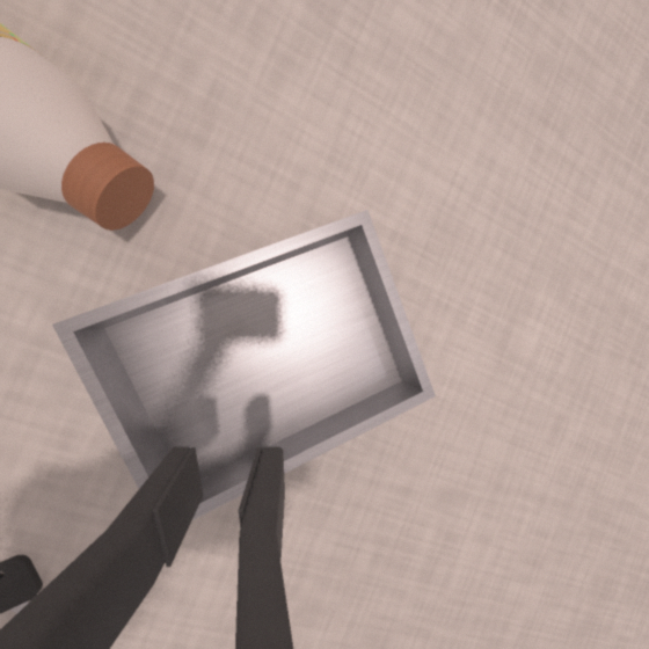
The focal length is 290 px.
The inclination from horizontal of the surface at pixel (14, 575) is 0 deg.
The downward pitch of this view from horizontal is 78 deg.
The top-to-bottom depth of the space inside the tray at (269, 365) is 2 cm.
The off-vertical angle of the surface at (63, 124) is 53 deg.
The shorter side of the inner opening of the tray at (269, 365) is 9 cm.
